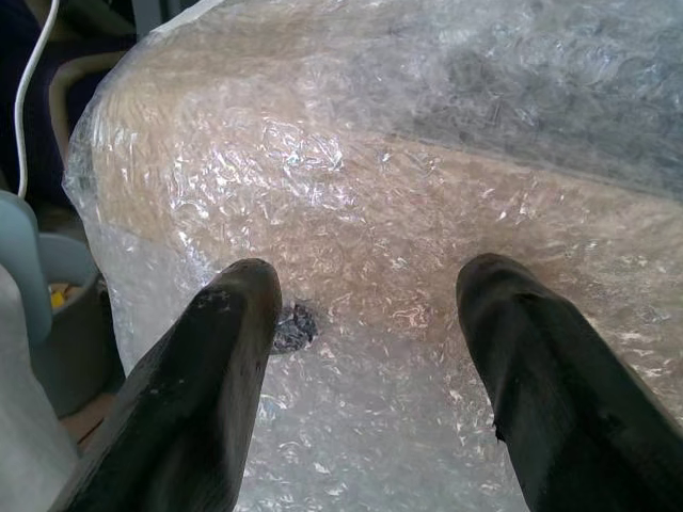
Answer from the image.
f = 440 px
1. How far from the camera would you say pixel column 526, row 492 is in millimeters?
approx. 74 mm
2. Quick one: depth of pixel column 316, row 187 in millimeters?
approx. 121 mm
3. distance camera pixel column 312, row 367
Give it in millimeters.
approx. 134 mm
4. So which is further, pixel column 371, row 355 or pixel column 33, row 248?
pixel column 33, row 248
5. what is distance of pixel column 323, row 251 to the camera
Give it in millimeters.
approx. 125 mm
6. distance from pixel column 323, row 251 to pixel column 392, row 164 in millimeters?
approx. 31 mm
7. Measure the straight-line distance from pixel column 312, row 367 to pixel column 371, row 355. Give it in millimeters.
approx. 20 mm
